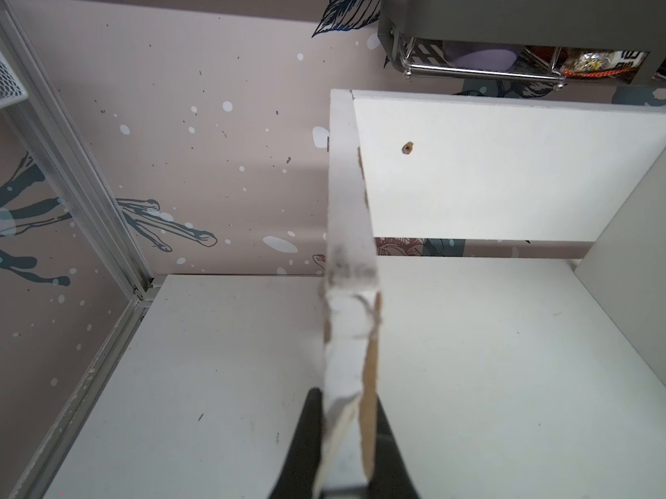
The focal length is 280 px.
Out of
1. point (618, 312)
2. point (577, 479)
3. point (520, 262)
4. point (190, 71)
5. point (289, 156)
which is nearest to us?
point (577, 479)

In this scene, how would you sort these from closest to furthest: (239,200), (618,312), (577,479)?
(577,479) < (618,312) < (239,200)

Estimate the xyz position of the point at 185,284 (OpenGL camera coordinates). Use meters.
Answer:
(-0.264, -0.058, -0.519)

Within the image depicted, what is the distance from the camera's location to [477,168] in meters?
0.146

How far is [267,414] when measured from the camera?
1.215 feet

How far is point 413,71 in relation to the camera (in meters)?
0.205

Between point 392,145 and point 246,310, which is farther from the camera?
point 246,310

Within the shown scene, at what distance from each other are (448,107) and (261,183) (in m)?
0.372

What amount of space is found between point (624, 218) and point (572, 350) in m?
0.082

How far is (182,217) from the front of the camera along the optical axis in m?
0.489

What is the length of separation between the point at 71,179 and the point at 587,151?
0.569 metres

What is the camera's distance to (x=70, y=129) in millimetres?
387

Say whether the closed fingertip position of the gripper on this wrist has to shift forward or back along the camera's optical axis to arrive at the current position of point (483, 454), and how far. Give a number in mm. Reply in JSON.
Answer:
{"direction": "forward", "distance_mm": 29}

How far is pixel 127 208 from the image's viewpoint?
1.561 feet

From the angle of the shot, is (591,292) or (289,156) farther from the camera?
(289,156)

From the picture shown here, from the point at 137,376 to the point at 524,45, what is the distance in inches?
21.93

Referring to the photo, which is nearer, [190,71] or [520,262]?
[520,262]

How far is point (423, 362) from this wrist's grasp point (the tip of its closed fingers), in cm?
7.3

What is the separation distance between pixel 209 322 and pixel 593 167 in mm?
490

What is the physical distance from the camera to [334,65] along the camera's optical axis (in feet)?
1.180

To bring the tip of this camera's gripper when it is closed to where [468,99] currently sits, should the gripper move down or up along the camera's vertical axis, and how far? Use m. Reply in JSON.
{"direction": "up", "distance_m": 0.116}

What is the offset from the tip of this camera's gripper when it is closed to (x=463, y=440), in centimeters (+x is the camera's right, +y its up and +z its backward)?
(5.6, -3.4, -3.2)

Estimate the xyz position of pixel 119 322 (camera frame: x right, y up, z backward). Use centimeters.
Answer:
(-37.1, -11.9, -51.1)

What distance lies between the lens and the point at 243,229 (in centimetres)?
50.7

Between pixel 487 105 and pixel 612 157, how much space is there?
0.271 feet

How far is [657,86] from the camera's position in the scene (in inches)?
8.40

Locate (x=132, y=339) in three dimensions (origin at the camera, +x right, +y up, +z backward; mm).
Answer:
(-303, -127, -443)
